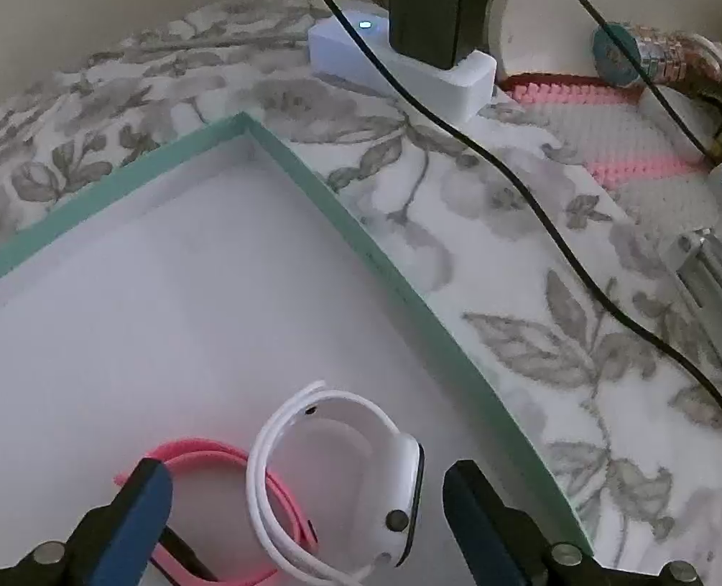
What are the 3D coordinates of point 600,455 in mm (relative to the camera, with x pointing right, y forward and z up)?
(93, 142, -58)

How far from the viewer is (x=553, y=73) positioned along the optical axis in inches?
11.13

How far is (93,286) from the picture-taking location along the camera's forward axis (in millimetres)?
180

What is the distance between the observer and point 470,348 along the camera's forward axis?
0.166m

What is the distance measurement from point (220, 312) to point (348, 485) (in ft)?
0.277

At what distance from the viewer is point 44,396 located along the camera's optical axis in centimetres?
15.1

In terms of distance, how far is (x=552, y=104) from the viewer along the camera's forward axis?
265mm

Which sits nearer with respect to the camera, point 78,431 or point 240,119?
point 78,431

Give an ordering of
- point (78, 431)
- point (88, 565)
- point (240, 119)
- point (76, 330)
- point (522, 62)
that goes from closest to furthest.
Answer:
point (88, 565) → point (78, 431) → point (76, 330) → point (240, 119) → point (522, 62)

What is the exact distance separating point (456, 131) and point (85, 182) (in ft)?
0.700

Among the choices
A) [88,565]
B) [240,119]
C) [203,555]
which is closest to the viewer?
[88,565]

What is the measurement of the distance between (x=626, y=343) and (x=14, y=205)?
0.347m

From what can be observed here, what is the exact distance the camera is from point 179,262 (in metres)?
0.185

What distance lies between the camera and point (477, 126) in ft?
0.778

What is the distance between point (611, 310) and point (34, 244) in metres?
0.269

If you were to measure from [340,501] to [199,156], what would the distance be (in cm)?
16.8

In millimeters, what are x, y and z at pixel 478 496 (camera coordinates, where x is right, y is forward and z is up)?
(26, 84, -42)

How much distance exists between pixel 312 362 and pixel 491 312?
0.074 metres

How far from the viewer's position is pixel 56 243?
179mm

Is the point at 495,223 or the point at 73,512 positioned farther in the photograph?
the point at 495,223

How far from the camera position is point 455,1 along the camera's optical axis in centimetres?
18.2

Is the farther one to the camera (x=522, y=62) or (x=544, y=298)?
(x=522, y=62)

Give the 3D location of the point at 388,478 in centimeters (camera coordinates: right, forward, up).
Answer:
(0.9, 11.9, -5.3)
